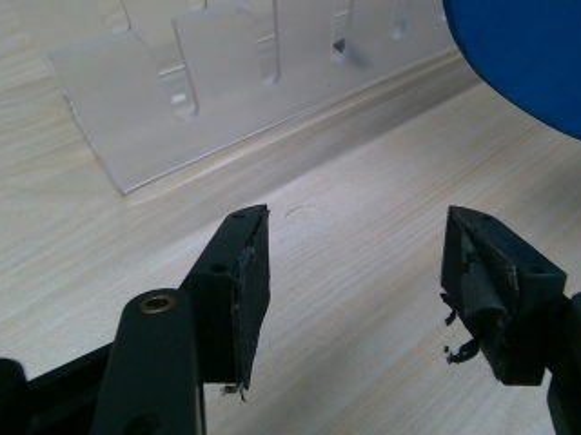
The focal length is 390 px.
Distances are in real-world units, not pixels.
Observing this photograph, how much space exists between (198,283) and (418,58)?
21.0 centimetres

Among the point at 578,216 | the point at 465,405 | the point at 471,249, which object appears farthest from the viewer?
the point at 578,216

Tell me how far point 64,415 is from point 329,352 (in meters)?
0.09

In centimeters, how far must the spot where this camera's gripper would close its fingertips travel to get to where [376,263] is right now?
5.2

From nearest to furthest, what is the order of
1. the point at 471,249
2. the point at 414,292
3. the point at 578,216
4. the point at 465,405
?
the point at 471,249
the point at 465,405
the point at 414,292
the point at 578,216

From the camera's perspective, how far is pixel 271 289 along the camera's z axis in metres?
0.15

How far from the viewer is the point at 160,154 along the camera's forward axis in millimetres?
166

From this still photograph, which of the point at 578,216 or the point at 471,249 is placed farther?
the point at 578,216

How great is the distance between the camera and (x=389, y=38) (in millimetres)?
198

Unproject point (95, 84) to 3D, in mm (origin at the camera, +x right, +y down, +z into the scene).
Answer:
(-61, -42, 127)

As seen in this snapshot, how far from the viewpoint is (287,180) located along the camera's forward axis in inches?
7.15

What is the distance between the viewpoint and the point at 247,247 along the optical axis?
87 mm

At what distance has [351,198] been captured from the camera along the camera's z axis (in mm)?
177

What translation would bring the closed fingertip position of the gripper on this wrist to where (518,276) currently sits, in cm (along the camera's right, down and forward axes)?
(2.3, 0.4, -4.2)

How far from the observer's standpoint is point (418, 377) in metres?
0.13

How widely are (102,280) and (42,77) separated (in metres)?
0.13

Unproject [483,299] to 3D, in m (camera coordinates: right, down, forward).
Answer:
(0.040, 0.017, 0.077)

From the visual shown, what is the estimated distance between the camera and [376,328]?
14.4 cm

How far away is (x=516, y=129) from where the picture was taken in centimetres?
20.8

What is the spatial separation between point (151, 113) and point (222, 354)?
0.10 m

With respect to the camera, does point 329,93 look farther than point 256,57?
Yes

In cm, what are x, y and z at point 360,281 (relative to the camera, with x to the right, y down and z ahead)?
(2.8, 2.6, 15.4)

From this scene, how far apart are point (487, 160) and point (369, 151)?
0.203 feet

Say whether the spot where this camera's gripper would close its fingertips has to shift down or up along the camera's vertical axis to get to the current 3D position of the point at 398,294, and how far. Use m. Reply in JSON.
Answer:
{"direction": "down", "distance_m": 0.024}

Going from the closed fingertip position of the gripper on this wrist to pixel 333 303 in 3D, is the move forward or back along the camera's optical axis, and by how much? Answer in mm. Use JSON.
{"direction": "forward", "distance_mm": 38}

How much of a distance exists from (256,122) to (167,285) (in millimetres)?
83

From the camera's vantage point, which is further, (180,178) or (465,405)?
(180,178)
